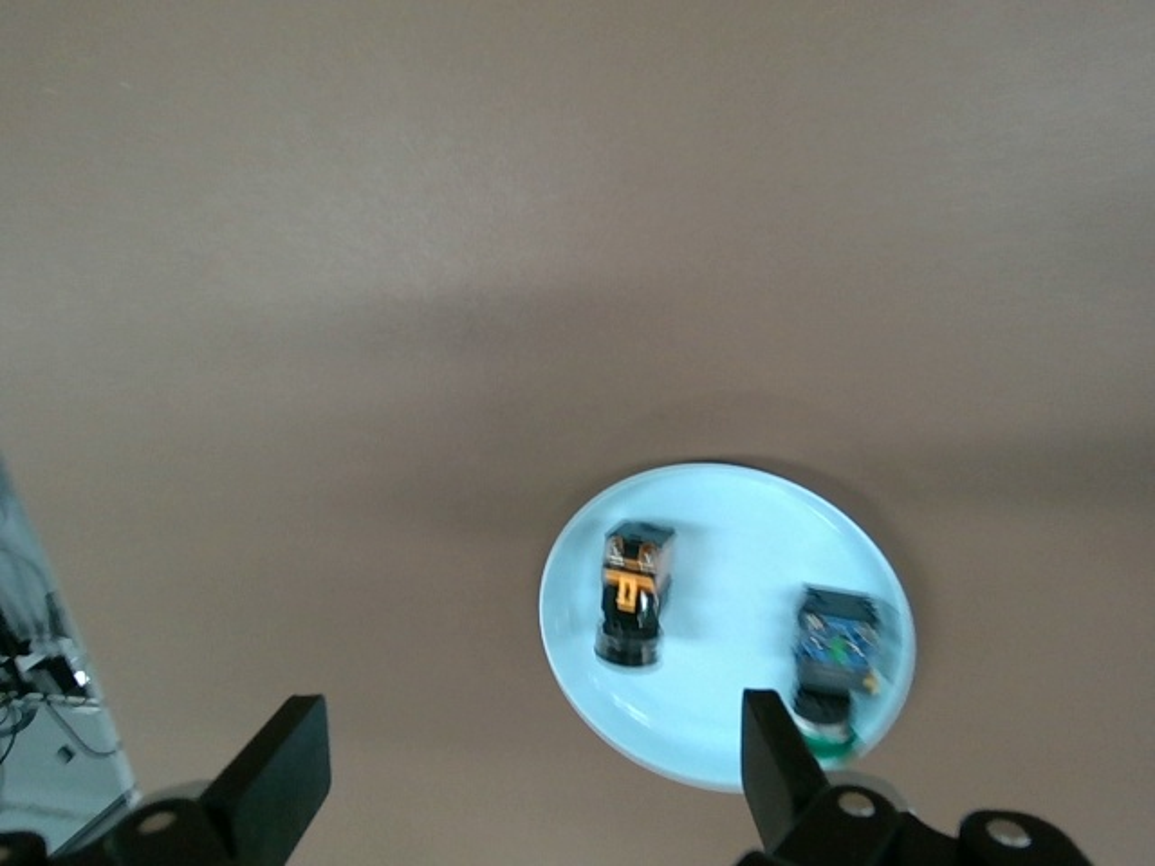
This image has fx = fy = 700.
Query: The spot occupied by the blue plate at x=760, y=540 is where the toy figurine at x=636, y=560 needs to end up; what move in the camera's left/right, up/down and forward/back directions gets it there?
Result: Right by 0.063 m, up by 0.007 m, forward by 0.019 m.
Query: Is the width of the toy figurine small enough for fingers that open to 0.01 m?
Result: No.
